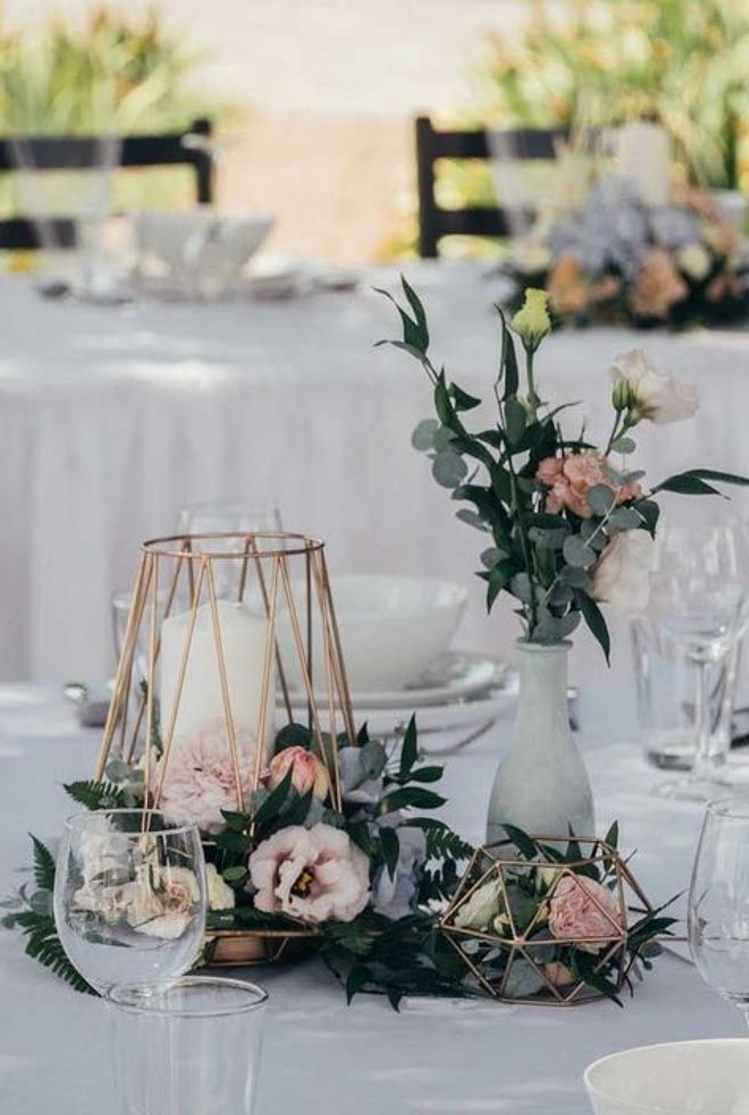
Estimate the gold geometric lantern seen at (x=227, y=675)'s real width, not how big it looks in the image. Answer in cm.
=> 14.9 centimetres
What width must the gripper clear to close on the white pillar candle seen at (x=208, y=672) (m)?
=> 0.074 metres
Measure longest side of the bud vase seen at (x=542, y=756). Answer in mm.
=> 121 millimetres
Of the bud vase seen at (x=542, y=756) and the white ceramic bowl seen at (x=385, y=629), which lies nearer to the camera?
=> the bud vase
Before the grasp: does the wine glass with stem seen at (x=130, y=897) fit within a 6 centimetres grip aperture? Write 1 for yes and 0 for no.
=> 0
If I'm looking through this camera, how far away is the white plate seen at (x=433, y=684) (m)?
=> 2.852 metres
